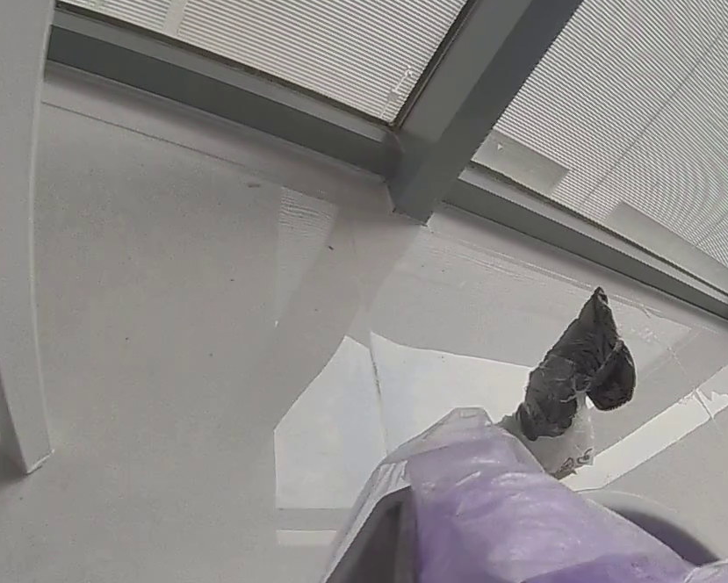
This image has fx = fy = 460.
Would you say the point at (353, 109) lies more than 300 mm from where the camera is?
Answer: Yes.
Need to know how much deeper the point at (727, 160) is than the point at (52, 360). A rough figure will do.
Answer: It's 535 mm deeper.
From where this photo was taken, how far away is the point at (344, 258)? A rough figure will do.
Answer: 577 mm from the camera.
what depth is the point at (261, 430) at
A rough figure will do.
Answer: It's about 375 mm away.
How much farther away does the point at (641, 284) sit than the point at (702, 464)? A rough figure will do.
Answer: 421 mm behind.
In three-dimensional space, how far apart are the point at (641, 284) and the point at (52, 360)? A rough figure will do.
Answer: Around 1203 mm.
